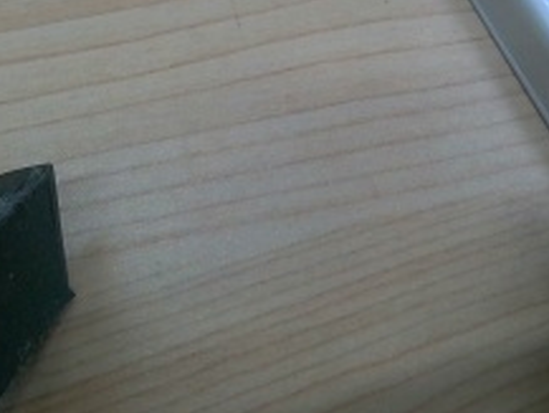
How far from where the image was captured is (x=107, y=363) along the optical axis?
0.095 metres

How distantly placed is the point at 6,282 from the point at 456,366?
71mm

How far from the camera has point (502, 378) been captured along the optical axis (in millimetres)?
93

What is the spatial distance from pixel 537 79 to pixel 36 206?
0.325 feet

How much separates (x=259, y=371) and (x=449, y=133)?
0.193ft

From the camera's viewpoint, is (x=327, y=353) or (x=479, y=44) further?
(x=479, y=44)

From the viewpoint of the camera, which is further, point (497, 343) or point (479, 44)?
point (479, 44)

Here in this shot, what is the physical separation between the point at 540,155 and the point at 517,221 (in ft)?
0.050

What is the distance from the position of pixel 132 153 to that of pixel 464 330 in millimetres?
70

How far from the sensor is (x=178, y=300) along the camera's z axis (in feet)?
0.323

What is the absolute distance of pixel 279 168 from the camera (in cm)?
10.7

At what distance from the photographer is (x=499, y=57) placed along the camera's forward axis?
0.116 meters

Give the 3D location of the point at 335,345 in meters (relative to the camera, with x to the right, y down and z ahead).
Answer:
(0.010, 0.024, 0.096)

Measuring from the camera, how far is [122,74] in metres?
0.115

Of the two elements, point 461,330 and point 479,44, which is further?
point 479,44

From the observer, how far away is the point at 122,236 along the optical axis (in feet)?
0.337

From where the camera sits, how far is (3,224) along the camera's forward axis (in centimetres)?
7.0

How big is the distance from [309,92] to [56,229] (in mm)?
57

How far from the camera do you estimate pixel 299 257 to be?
101 millimetres

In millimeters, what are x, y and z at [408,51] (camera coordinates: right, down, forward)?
(29, -33, 117)

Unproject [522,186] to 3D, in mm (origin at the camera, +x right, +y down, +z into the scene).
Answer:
(48, -4, 106)
